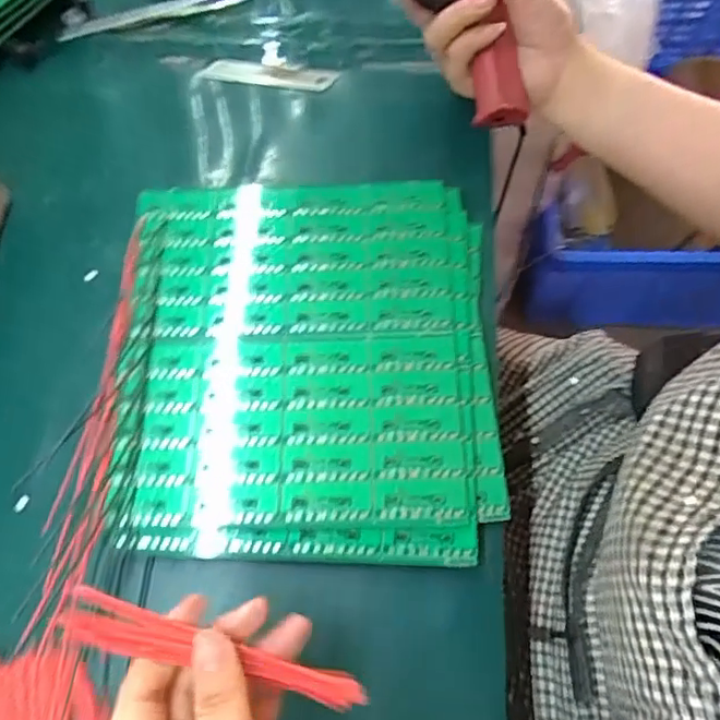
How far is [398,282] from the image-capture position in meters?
0.370

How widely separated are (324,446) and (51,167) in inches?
11.11

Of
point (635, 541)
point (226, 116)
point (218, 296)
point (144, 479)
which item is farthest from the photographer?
point (226, 116)

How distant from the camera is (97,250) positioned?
41.2 centimetres

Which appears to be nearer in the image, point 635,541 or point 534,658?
point 635,541

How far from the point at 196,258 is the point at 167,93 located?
0.156m

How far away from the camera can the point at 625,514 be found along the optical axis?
10.19 inches

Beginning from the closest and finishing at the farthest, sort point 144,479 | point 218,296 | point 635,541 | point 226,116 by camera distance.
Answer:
point 635,541, point 144,479, point 218,296, point 226,116

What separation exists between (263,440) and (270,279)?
9.8 cm

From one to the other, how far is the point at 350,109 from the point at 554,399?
261mm

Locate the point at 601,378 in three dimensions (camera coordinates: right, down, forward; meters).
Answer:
(0.179, 0.013, 0.466)

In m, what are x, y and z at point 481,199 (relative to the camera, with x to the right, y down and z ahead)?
(0.081, -0.107, 0.419)

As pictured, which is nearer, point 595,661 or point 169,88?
point 595,661

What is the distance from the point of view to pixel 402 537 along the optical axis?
32.1 cm

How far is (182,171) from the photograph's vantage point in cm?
43.8

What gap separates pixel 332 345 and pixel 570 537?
19.4 cm

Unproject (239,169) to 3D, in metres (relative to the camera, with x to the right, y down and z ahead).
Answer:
(-0.083, -0.131, 0.432)

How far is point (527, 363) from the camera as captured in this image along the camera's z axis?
0.488 metres

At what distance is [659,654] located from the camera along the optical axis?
0.227 meters

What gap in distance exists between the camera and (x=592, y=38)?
2.642 feet

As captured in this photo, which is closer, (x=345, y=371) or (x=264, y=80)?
(x=345, y=371)

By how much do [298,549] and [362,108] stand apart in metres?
0.315

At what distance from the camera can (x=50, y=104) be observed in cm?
44.6
